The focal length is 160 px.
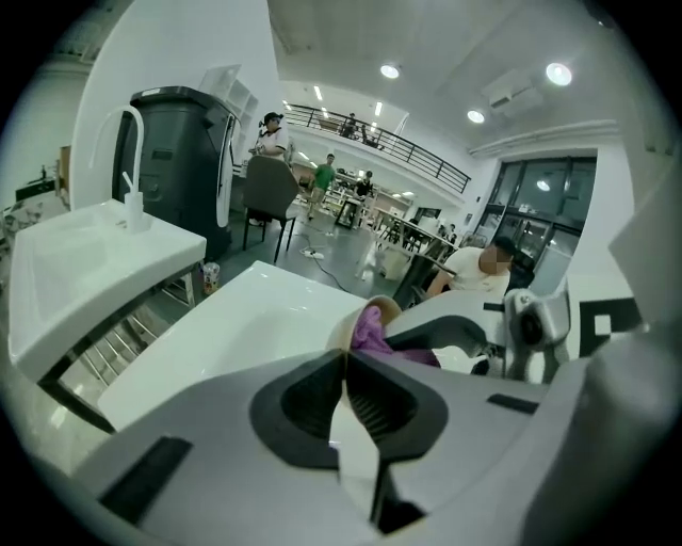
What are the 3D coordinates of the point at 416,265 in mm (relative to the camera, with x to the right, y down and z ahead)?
(140, -10, 290)

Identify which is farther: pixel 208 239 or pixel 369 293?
pixel 369 293

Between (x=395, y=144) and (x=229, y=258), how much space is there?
18.030 ft

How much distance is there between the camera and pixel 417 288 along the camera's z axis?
0.283 m

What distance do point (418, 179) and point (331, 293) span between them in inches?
215.32

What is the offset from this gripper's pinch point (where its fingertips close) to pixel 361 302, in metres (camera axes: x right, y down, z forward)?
(0.039, 0.025, 0.273)

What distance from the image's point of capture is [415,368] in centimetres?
7.0

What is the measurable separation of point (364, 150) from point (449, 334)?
17.839 feet

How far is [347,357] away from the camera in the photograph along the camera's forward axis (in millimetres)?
103

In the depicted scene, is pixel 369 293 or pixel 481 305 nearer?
pixel 481 305

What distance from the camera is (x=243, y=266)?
111.3 centimetres

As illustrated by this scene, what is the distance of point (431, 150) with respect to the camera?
4.011 metres

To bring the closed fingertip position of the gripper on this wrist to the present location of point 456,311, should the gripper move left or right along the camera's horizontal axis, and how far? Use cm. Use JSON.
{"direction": "right", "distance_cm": 7.3}

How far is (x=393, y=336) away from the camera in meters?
0.115

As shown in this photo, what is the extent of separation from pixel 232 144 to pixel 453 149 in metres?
6.136

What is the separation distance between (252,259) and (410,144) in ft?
18.041

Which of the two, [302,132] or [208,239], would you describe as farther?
[302,132]

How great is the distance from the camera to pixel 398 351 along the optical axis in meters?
0.112

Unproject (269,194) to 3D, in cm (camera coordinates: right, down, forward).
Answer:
(-51.7, -53.5, 102.1)

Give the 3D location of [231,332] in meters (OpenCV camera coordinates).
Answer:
(-0.164, 0.092, 0.203)

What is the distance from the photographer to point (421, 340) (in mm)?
109

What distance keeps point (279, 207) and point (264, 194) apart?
0.142 m

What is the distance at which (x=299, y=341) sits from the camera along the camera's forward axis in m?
0.250

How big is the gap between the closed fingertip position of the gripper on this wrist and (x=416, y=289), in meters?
0.214

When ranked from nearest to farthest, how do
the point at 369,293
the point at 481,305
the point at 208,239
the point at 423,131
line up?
1. the point at 481,305
2. the point at 208,239
3. the point at 369,293
4. the point at 423,131

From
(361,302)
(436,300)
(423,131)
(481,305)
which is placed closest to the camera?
(481,305)

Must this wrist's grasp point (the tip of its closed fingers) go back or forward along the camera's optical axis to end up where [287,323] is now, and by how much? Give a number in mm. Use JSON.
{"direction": "forward", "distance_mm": 157}
